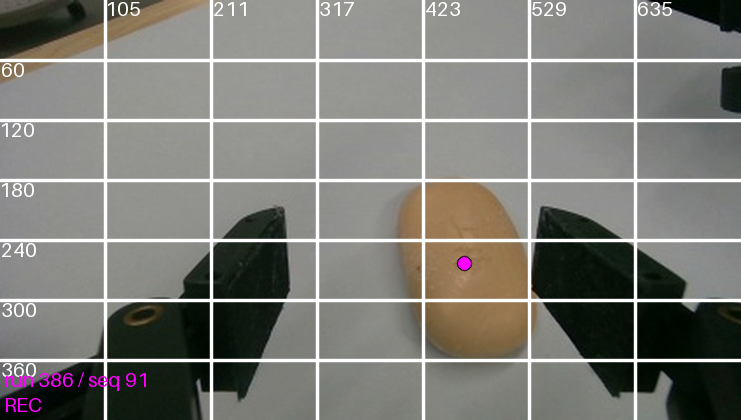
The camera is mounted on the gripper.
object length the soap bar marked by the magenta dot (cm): 9
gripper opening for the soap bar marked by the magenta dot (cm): 6
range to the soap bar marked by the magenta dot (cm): 17
